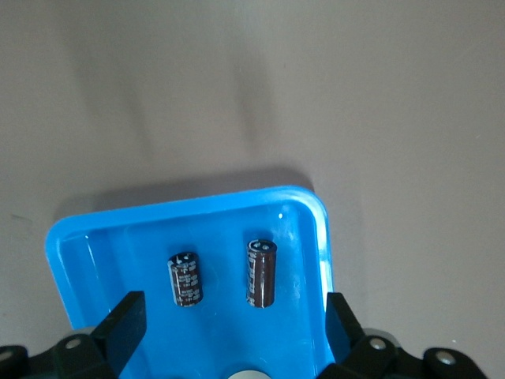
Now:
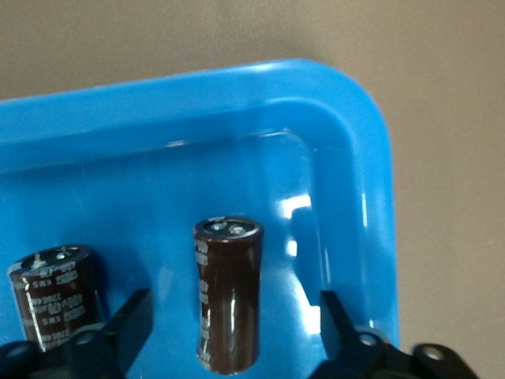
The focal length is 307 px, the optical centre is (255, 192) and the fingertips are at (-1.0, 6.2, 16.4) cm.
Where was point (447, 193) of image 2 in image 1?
[360, 225]
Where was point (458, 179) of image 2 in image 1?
[365, 219]
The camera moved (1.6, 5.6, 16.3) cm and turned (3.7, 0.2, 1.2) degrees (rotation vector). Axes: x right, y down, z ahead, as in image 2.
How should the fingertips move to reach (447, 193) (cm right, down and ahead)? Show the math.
Same point in image 1: (360, 225)
Lens distortion: small
Without the rotation = (360, 225) rotated by (-3.7, -0.2, -1.2) degrees = (361, 243)
Shift in x = 361 - 447 = -86 px
Pixels from centre = 361 - 255 = 106 px
Depth = (focal length × move right - pixels from centre × move ahead) / shift = (307 × 1.6 - 106 × 16.3) / (-86) = (491.2 - 1727.8) / (-86) = -1236.6 / (-86) = 14.4 cm
Right of the camera = (x - centre x) × depth / focal length = (447 - 255) × 14.4 / 307 = 9.0 cm
Down from the camera = (y - centre y) × depth / focal length = (193 - 192) × 14.4 / 307 = 0.0 cm
From the fingertips = (right, down, depth) - fingertips = (9.0, 0.0, 14.4) - (-1.0, 6.2, 16.4) = (10.0, -6.2, -2.0) cm
If I closed now, would that point be between the fingertips? no
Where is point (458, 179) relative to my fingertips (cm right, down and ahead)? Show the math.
Same point in image 1: (365, 219)
Lens distortion: small
Without the rotation = (365, 219) rotated by (-3.7, -0.2, -1.2) degrees = (365, 237)
Shift in x = 365 - 458 = -93 px
Pixels from centre = 365 - 255 = 110 px
Depth = (focal length × move right - pixels from centre × move ahead) / shift = (307 × 1.6 - 110 × 16.3) / (-93) = (491.2 - 1793) / (-93) = -1301.8 / (-93) = 14.0 cm
Right of the camera = (x - centre x) × depth / focal length = (458 - 255) × 14.0 / 307 = 9.3 cm
Down from the camera = (y - centre y) × depth / focal length = (179 - 192) × 14.0 / 307 = -0.6 cm
From the fingertips = (right, down, depth) - fingertips = (9.3, -0.6, 14.0) - (-1.0, 6.2, 16.4) = (10.3, -6.8, -2.4) cm
If I closed now, would that point be between the fingertips? no
